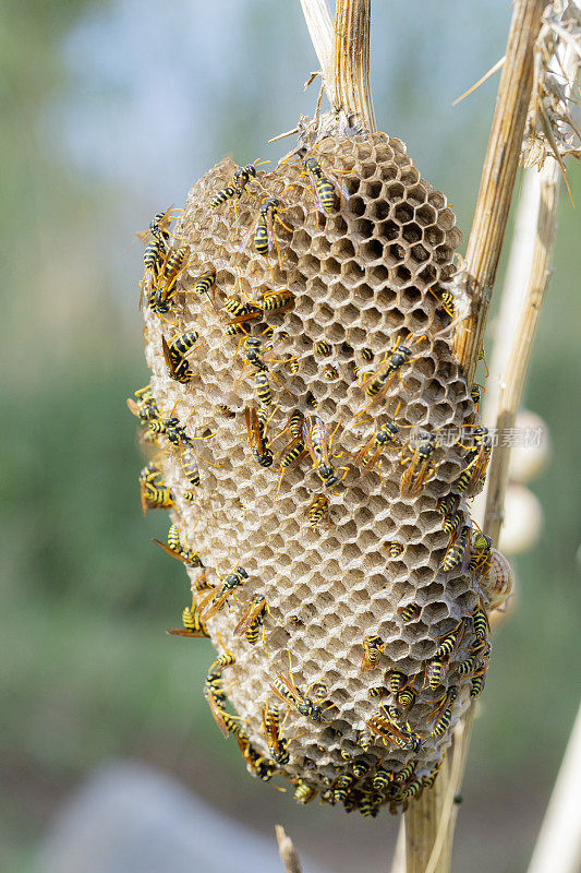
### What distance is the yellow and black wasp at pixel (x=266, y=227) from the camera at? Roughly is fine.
roughly 21 centimetres

